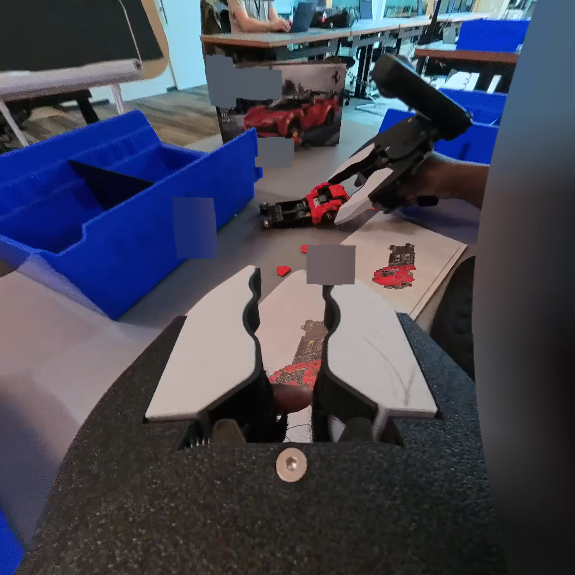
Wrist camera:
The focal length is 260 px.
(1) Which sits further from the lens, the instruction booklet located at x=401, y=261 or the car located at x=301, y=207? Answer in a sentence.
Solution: From the camera's viewpoint, the farther of the car located at x=301, y=207 and the instruction booklet located at x=401, y=261 is the car.
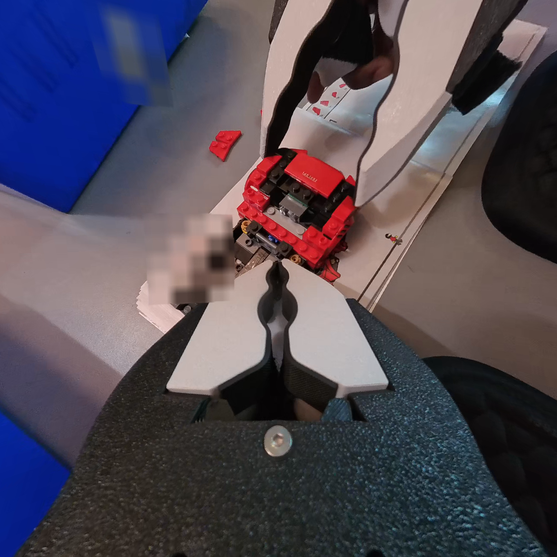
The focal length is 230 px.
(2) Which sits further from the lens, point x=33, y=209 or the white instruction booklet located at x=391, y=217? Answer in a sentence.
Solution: From the camera's viewpoint, the farther of the white instruction booklet located at x=391, y=217 and point x=33, y=209 is point x=33, y=209.
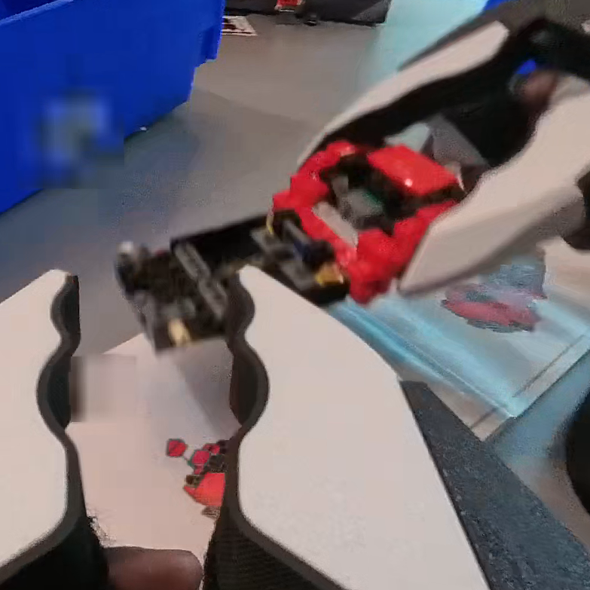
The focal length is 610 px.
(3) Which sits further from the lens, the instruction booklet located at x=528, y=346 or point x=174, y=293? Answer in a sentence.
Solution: From the camera's viewpoint, the farther of point x=174, y=293 and the instruction booklet located at x=528, y=346 is the instruction booklet located at x=528, y=346.
